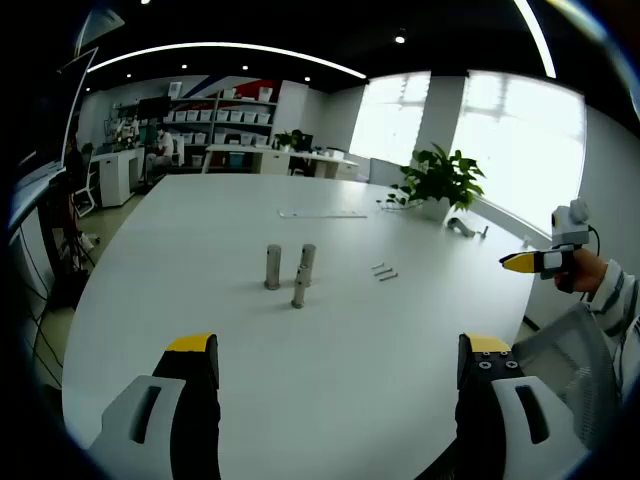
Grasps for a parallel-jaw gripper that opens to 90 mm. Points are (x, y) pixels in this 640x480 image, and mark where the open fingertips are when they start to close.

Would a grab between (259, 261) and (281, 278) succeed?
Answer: Yes

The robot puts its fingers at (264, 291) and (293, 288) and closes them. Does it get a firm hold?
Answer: No

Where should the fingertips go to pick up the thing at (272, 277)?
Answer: [[261, 255], [283, 284]]

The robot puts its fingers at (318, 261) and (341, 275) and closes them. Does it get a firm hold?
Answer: No

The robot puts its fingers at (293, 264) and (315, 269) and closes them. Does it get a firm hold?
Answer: Yes

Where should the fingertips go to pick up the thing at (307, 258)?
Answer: [[288, 271], [318, 277]]

